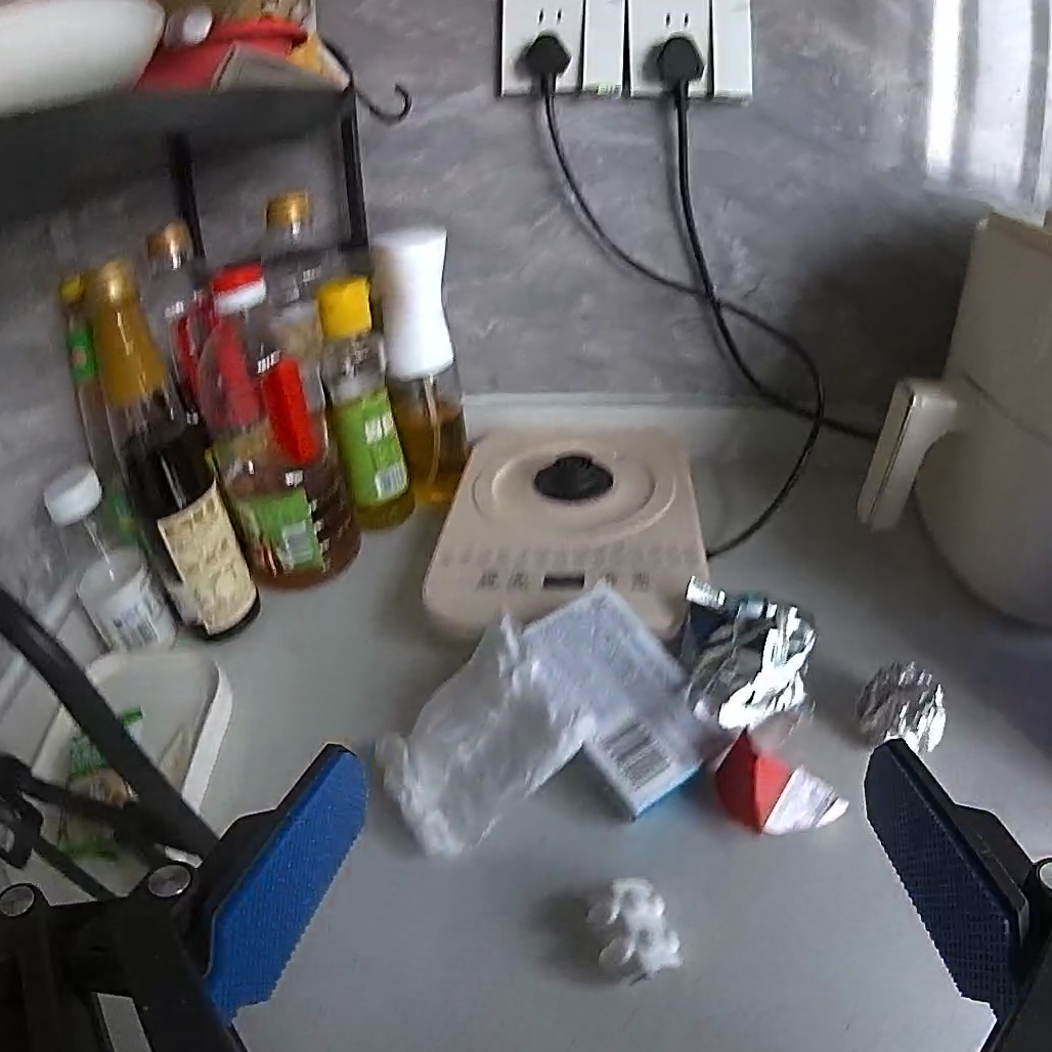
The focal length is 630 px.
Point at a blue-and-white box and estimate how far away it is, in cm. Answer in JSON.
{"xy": [613, 705], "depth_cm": 28.8}
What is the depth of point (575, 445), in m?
0.490
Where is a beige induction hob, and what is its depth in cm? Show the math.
Pixel: (571, 522)
Opposite edges: (439, 533), (703, 533)
Span in the image = 703 - 439 = 264 px
Actual span ≈ 17.4 cm
Distance from the camera = focal length · actual span / span in the image = 630 · 17.4 / 264 = 41.5 cm
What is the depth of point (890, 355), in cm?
47.7
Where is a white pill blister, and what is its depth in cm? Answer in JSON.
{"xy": [634, 924], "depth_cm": 23.2}
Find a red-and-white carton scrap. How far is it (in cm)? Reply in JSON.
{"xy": [768, 788], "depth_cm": 26.1}
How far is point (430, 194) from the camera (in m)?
0.398
